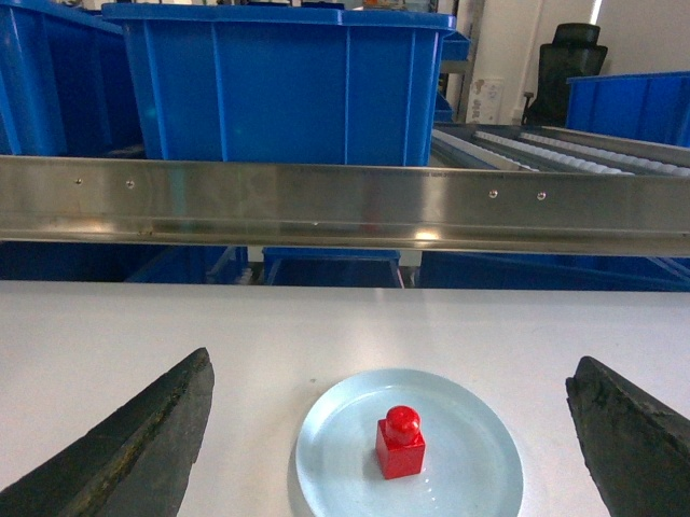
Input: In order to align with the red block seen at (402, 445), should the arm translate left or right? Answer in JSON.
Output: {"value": "right"}
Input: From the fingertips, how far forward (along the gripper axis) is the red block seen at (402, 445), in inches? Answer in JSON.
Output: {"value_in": 5.6}
